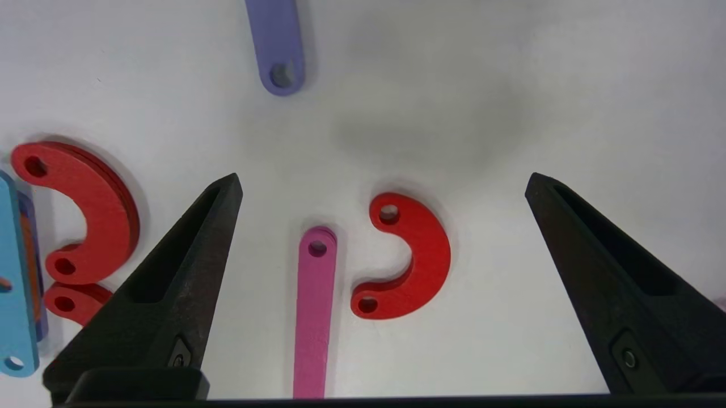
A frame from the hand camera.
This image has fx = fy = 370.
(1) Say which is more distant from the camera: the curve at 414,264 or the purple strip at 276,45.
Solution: It would be the curve.
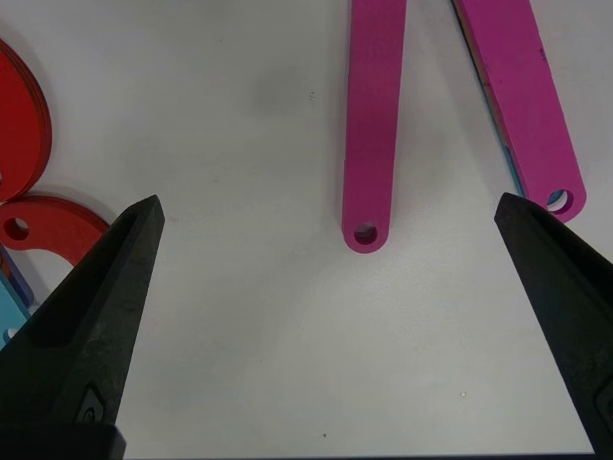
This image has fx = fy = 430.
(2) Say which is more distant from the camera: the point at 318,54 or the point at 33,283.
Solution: It would be the point at 33,283.
